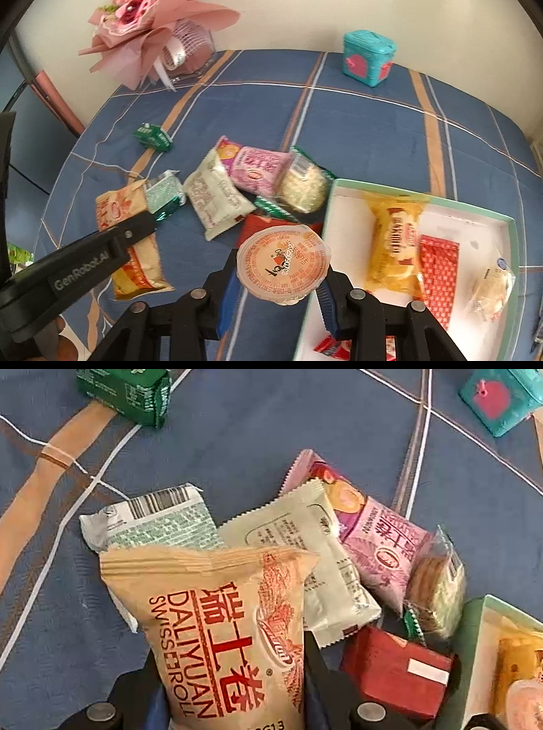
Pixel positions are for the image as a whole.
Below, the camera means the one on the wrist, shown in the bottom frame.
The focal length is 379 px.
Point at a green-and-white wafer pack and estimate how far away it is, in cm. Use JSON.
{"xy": [149, 517], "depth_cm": 19.5}
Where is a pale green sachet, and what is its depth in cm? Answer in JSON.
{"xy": [312, 566], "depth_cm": 11.6}
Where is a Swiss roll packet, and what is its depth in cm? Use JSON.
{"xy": [233, 688], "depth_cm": 8.9}
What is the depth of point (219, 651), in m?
0.091
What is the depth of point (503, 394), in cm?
29.9
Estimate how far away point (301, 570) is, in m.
0.112
